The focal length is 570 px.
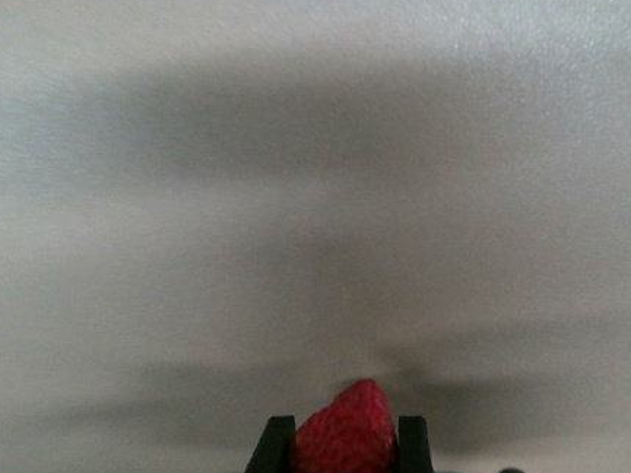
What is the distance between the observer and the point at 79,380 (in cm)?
17.4

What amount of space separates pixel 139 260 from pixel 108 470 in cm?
7.1

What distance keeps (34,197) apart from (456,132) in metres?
0.114

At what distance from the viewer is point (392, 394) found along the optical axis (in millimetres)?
161

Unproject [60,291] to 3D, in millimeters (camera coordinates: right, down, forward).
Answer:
(-71, 15, 167)

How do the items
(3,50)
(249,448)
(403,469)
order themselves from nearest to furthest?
(403,469), (3,50), (249,448)

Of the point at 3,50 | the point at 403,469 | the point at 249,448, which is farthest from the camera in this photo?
the point at 249,448

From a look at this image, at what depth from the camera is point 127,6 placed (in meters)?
0.143

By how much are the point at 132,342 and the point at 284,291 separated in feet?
0.156

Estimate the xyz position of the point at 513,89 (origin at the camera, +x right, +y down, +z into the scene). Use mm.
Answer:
(48, -36, 133)

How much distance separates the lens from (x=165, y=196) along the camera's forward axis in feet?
0.507

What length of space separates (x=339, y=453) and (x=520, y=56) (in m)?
0.106

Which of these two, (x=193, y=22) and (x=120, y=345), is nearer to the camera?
(x=193, y=22)

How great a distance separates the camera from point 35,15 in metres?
0.147

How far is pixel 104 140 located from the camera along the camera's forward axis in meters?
0.153

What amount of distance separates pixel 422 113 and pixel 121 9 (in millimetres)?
78

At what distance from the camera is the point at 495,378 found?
155 mm

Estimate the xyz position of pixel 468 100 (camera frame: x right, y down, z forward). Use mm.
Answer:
(37, -34, 136)

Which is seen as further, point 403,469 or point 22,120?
point 22,120

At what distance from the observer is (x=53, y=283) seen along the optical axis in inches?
6.56

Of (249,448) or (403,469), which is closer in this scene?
(403,469)

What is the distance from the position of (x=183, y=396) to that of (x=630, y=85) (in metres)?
0.148

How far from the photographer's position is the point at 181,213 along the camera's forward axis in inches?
6.11
